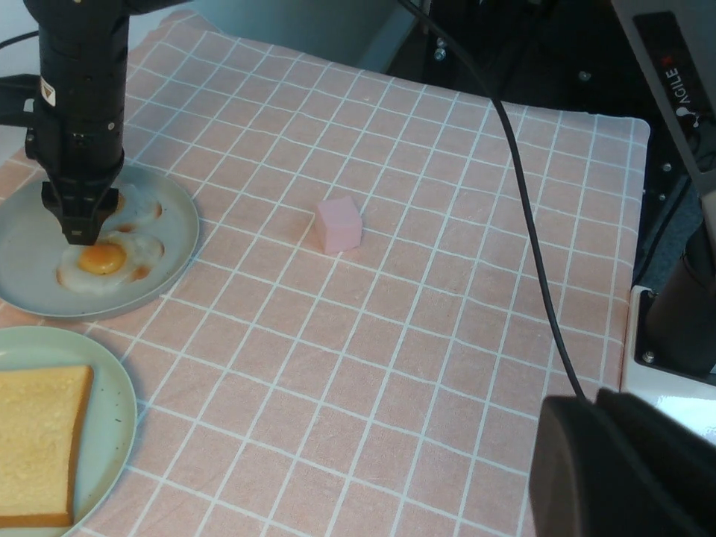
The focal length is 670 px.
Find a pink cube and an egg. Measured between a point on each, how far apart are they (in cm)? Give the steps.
Pink cube: pixel (337, 224), depth ≈ 62.4 cm
Egg: pixel (98, 267), depth ≈ 60.2 cm
Gap across the image ≈ 21.7 cm
Depth gap = 62.4 - 60.2 = 2.2 cm
Straight-line distance = √(gap across the image² + depth gap²) = √(21.7² + 2.2²) = 21.8 cm
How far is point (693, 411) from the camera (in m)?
0.514
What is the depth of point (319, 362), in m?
0.560
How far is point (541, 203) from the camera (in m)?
0.711
